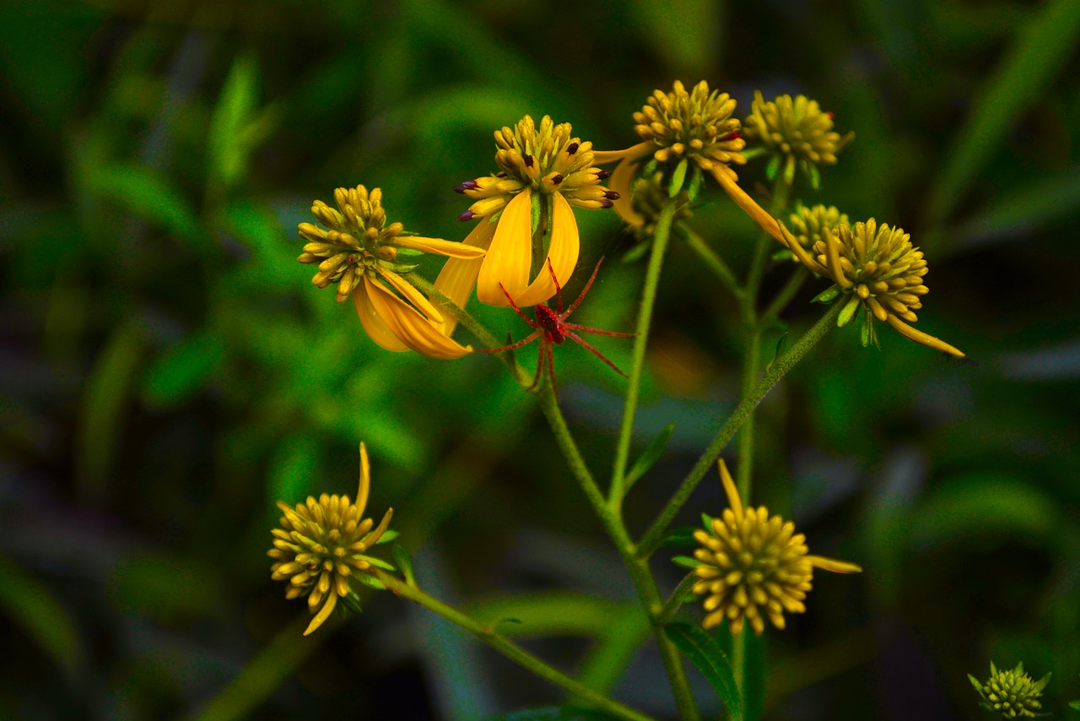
Please tell me how long the hairy stem at 735,426 is. 0.036 m.
Please work out how wide the red spider at 556,330 is. 0.019 m.
Ignore everything else; how wide is the flower cluster at 325,547? 0.013 m.
Find the distance between the flower cluster at 325,547 and the camera. 0.142 m.
Estimate the actual length of the yellow flower at 526,215. 0.027 m.
